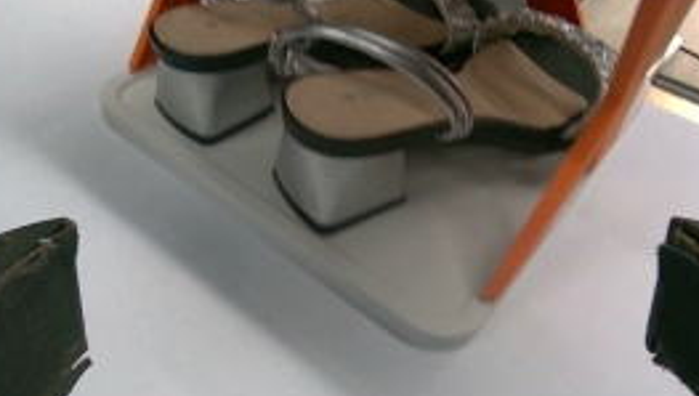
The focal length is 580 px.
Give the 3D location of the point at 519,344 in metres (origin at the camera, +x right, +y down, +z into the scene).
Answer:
(0.071, 0.061, 0.245)

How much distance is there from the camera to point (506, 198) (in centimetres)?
29.0

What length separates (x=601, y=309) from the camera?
0.859 feet

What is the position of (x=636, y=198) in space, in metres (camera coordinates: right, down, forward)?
(0.151, 0.000, 0.314)

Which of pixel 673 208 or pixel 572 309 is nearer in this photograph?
pixel 572 309

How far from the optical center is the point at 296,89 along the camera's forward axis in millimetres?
251

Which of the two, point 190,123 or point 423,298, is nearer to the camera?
point 423,298

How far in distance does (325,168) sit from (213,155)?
79 millimetres

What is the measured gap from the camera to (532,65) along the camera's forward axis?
35.2cm

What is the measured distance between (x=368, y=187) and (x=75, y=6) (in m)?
0.275

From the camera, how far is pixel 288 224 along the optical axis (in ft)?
0.865

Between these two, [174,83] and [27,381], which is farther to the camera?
[174,83]

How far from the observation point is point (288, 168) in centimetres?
26.1

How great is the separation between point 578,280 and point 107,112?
10.04 inches

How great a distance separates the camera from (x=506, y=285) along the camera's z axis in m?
0.242

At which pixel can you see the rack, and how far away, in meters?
(389, 283), 0.247 meters

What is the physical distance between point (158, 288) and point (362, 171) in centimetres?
10.2

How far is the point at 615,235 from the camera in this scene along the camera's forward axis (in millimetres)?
293

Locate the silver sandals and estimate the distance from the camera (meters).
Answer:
(376, 99), 0.253 meters
